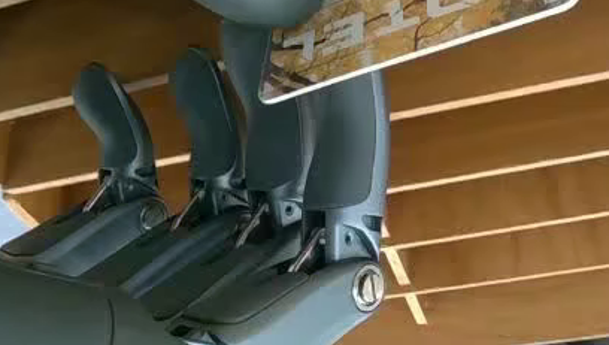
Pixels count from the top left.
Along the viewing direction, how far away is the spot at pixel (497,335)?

235mm

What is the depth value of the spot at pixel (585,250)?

208mm

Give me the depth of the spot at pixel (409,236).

202mm

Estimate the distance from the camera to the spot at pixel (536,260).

212mm

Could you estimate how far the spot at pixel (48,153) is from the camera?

196mm

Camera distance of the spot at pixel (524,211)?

194mm

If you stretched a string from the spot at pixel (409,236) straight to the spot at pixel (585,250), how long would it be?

61mm

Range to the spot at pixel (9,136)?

202mm

